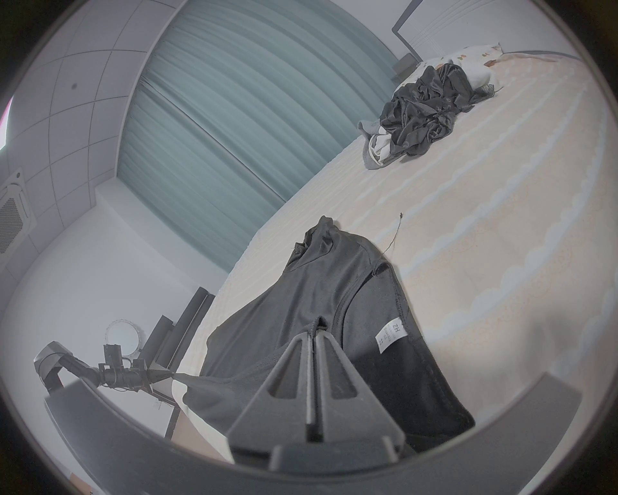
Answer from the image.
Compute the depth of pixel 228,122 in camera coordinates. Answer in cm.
Approximately 126.3 cm.
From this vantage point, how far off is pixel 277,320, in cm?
Approximately 27.9 cm.
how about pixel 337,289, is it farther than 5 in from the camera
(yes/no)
Yes.
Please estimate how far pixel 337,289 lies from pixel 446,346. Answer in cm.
Approximately 14.1 cm.
